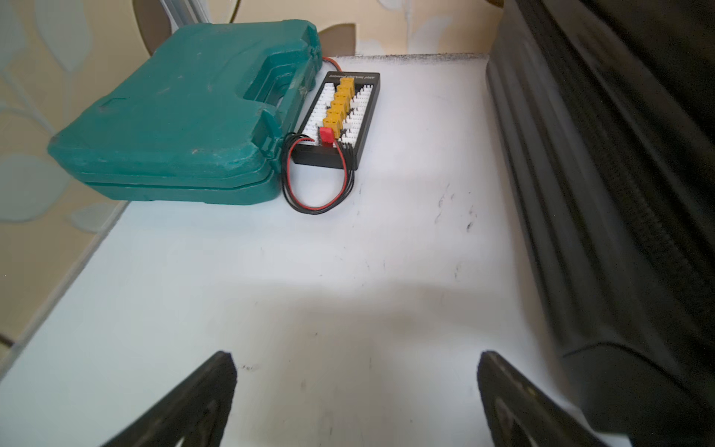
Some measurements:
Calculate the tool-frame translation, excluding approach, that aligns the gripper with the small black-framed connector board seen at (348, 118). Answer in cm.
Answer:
0.8 cm to the left; 6.1 cm up.
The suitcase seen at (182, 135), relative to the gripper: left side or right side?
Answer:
Left.
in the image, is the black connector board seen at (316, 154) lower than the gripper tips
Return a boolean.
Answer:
False.
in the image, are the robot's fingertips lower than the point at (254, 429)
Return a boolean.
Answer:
False.
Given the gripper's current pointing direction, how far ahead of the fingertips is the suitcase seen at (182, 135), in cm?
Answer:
Around 14.1 cm.
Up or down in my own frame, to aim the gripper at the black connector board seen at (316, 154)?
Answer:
Up.
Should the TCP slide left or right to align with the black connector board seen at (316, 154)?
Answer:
Left.
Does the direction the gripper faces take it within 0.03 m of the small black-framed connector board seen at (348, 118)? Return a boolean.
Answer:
False
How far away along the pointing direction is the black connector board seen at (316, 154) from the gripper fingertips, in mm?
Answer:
Around 171 mm.
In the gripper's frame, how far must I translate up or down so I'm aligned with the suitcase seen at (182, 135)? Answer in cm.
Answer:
5.6 cm up.
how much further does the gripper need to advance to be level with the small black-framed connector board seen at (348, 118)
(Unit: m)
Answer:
Around 0.212 m.
